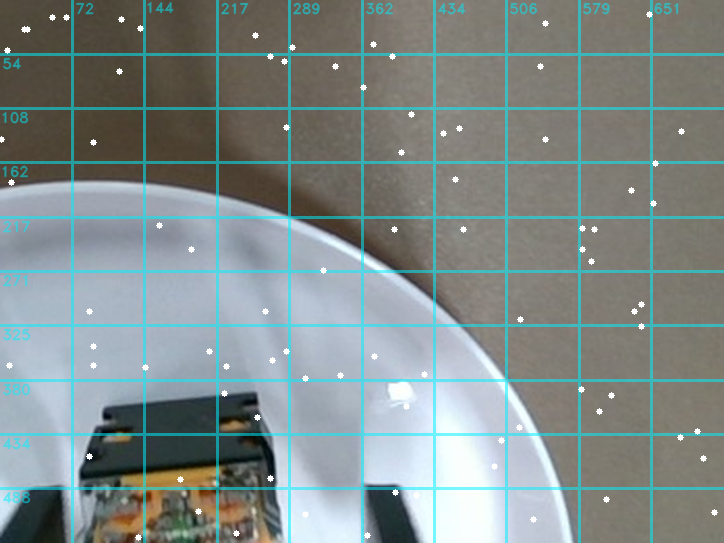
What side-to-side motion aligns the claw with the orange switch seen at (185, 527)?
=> 3 mm left
